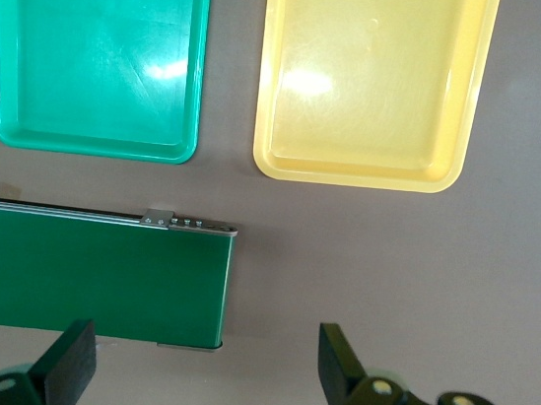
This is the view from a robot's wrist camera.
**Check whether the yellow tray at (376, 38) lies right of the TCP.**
Yes

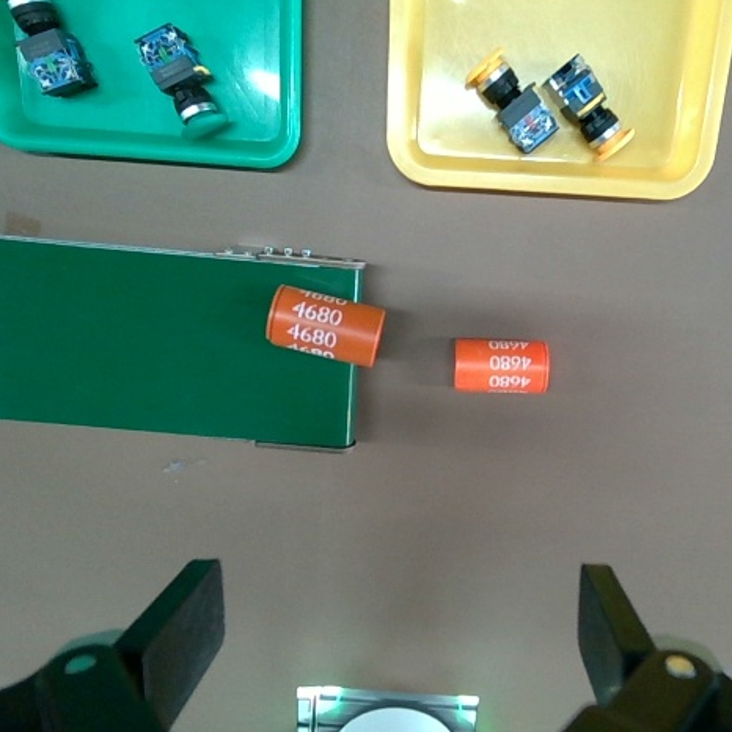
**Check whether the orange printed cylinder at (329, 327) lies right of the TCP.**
No

